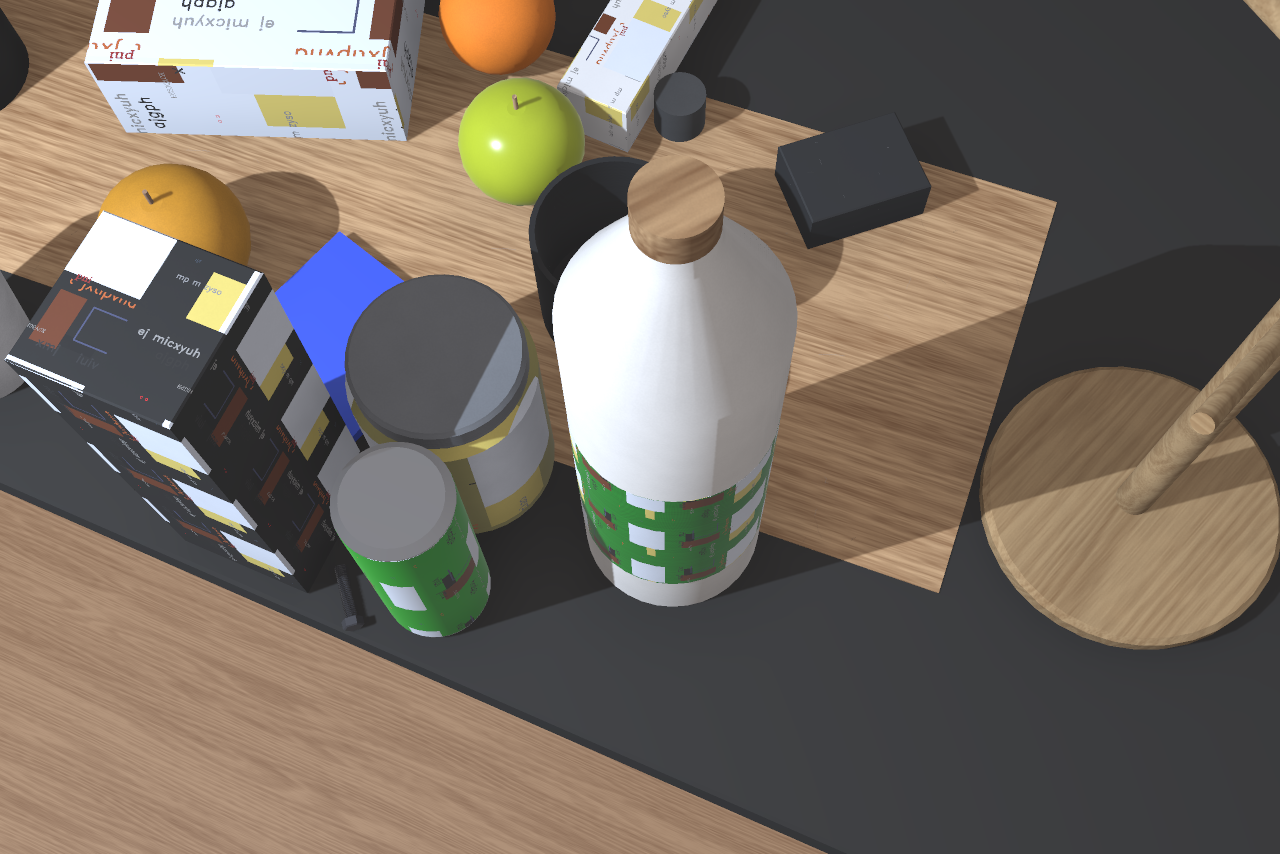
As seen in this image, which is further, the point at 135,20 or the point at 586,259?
the point at 135,20

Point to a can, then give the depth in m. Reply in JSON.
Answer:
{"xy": [412, 537], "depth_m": 0.583}

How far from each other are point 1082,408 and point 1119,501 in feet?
0.175

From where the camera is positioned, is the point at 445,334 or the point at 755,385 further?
the point at 445,334

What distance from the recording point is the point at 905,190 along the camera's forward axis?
76.3cm

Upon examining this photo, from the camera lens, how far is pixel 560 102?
757 mm

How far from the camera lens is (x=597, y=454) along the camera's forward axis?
54.9 cm

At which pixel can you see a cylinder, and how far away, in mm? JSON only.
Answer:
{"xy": [679, 106], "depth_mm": 791}

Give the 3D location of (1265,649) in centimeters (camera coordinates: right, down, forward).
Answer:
(30.6, 10.9, 69.4)

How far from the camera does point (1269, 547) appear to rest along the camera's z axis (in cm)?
70.0

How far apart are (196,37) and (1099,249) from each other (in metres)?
0.505

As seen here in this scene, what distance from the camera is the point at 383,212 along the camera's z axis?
0.798m

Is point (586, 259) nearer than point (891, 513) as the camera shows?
Yes

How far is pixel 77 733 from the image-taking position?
4.889 ft

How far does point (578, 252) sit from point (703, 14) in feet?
1.218

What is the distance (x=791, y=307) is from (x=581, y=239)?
29.3 centimetres

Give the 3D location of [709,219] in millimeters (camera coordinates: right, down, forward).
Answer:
(21, -63, 433)

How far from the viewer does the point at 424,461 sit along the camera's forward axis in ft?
1.954

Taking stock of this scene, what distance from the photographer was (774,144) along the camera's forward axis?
810 millimetres
